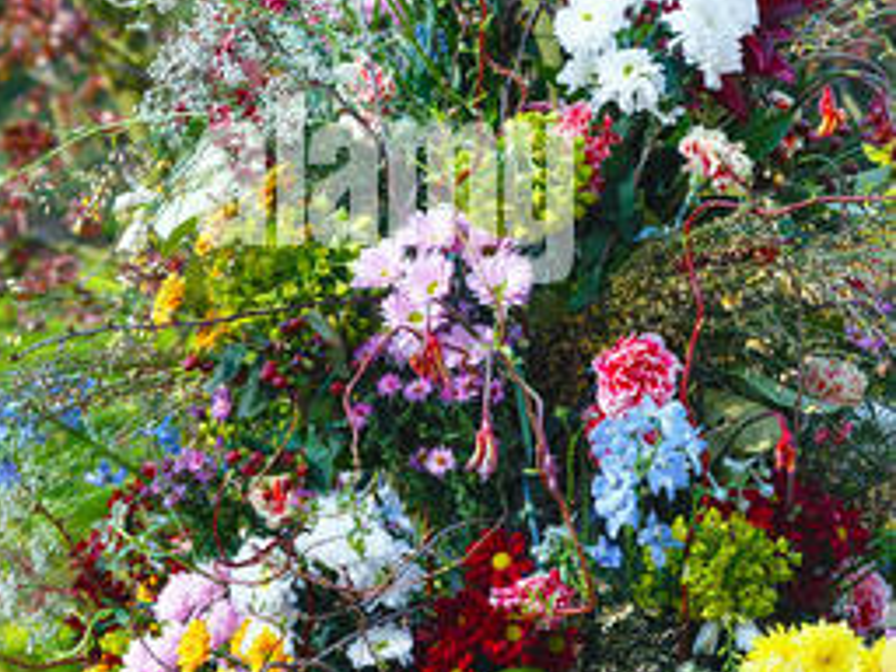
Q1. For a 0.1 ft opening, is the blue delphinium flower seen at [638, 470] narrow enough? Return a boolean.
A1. false

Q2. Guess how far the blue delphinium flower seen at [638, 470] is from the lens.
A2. roughly 6.0 ft

